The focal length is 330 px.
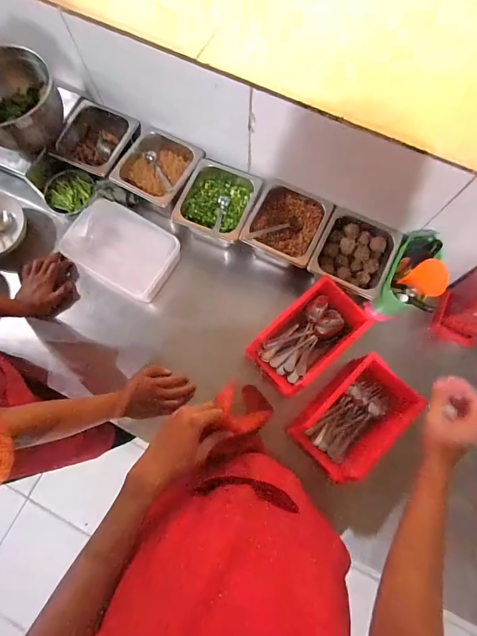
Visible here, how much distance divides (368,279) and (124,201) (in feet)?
1.998

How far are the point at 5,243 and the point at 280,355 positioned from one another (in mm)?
712

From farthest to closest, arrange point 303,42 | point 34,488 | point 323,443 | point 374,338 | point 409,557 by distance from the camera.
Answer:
point 34,488 → point 374,338 → point 303,42 → point 323,443 → point 409,557

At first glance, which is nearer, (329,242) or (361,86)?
(329,242)

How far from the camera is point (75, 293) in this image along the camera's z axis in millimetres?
809

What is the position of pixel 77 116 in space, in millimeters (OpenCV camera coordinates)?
(-395, -496, 822)

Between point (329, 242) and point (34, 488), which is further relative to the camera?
point (34, 488)

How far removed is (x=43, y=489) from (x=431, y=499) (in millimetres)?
1766

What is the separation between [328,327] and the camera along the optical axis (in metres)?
0.711

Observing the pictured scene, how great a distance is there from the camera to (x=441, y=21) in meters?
0.740

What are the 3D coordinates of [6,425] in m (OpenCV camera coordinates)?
(-0.343, 0.158, 0.493)

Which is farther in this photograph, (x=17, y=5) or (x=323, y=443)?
(x=17, y=5)

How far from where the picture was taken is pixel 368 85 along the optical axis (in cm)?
85.6

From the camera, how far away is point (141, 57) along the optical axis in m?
0.807

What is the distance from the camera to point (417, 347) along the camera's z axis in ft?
3.179

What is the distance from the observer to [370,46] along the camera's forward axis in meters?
0.814

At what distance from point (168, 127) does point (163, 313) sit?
572 mm

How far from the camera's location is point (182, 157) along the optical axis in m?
0.825

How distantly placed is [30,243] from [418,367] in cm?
110.1

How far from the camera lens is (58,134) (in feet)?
2.588

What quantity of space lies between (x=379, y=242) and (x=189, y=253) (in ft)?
1.543

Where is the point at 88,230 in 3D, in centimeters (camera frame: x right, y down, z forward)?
(-35.0, -20.3, 78.0)

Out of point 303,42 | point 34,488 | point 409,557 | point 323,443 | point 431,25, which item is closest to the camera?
point 409,557
